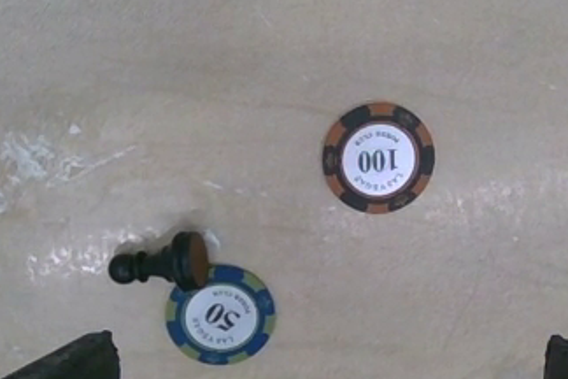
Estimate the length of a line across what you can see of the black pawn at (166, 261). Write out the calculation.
True size ~ 3.4 cm
Edges: (111, 261), (207, 261)
Apparent size = 207 - 111 = 96 px
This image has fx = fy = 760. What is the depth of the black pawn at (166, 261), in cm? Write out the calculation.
Distance = focal length * true size / apparent size = 760 * 3.4 / 96 = 26.9 cm
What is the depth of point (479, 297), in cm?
29.4
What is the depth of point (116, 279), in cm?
26.1
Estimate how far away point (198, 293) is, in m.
0.273
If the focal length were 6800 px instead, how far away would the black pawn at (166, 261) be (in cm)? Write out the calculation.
Distance = focal length * true size / apparent size = 6800 * 3.4 / 96 = 240.8 cm
